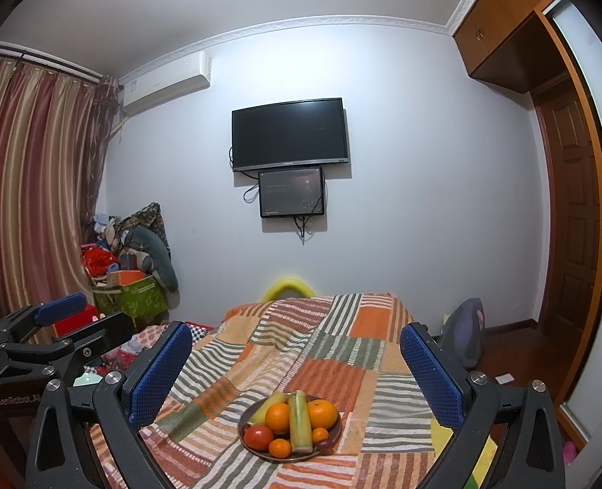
i need the depth for the oranges @ 278,417
0.35 m
Checking: how far is the oranges @ 278,417 from the surface at 415,386?
0.32 m
Is distance camera to the surface at 156,304 smaller than 0.7 m?
nope
